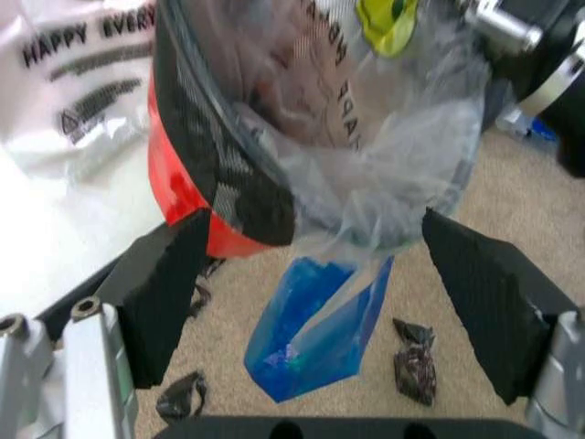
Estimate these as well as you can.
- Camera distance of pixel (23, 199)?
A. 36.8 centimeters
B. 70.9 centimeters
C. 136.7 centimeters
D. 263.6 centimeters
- A
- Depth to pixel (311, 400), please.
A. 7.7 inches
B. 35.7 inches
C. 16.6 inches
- C
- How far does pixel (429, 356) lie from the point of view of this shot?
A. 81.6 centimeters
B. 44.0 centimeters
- B
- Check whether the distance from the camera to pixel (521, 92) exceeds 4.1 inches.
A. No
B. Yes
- B
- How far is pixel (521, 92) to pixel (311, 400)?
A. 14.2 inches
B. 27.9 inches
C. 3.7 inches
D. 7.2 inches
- A
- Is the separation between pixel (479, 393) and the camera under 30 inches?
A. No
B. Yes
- B
